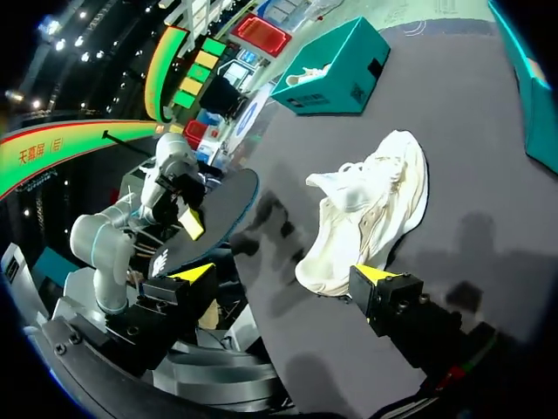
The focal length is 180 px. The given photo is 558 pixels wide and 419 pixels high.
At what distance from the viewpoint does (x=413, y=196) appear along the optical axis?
206 mm

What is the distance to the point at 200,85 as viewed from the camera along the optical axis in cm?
572.0

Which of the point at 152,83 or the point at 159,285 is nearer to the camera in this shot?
the point at 159,285

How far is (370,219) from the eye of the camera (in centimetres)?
19.2

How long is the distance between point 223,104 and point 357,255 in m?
6.85

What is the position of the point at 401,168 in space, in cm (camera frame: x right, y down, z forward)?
(15.5, -4.3, 20.4)

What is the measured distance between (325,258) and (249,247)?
39.5 cm

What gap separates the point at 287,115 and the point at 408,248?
0.75 meters

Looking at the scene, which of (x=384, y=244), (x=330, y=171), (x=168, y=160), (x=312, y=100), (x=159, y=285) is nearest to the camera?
(x=159, y=285)

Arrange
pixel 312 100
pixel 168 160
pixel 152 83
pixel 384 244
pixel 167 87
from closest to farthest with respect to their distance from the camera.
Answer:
pixel 384 244
pixel 168 160
pixel 312 100
pixel 152 83
pixel 167 87

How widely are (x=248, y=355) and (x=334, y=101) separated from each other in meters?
1.01

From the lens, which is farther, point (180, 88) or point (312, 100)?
point (180, 88)

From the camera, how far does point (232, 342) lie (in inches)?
33.12

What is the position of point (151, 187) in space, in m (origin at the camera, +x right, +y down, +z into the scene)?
(-0.260, -0.026, 0.298)

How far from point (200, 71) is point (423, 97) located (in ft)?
25.71

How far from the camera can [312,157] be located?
509mm

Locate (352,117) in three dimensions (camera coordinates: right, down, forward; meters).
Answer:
(0.182, -0.217, 0.424)

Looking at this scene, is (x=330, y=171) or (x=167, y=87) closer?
(x=330, y=171)

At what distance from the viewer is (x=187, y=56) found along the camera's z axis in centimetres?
472.0

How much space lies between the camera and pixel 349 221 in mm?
278

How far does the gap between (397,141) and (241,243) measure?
59.7 centimetres

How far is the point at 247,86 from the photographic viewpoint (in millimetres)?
5941

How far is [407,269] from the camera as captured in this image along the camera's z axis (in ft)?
0.69
